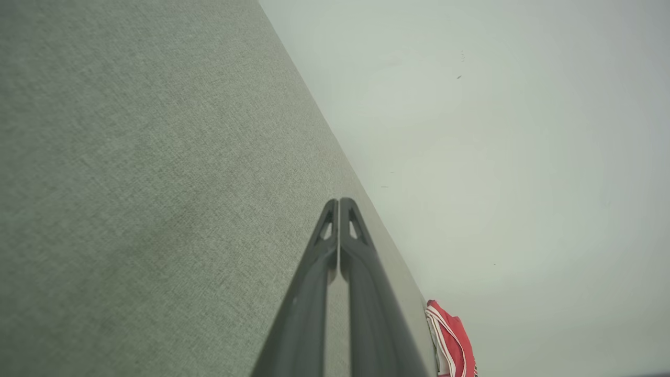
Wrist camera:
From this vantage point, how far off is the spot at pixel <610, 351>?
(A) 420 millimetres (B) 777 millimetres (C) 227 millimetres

(B)

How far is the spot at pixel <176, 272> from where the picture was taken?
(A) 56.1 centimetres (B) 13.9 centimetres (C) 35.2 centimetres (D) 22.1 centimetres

(B)

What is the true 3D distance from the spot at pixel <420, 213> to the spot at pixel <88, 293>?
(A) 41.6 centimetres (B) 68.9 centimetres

(B)

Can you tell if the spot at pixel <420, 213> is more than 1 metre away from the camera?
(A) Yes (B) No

(B)

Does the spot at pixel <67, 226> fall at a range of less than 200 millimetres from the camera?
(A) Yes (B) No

(A)

